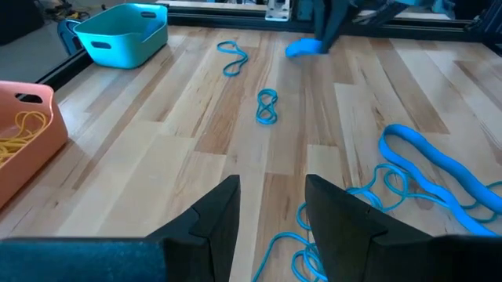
### If you pull the orange basket located at 25,163 toward the centre of the photo, on which side of it are you, right or left?
Right.

### Should the camera swing left or right to carry the orange basket located at 25,163 away from the centre of the view?
Right.

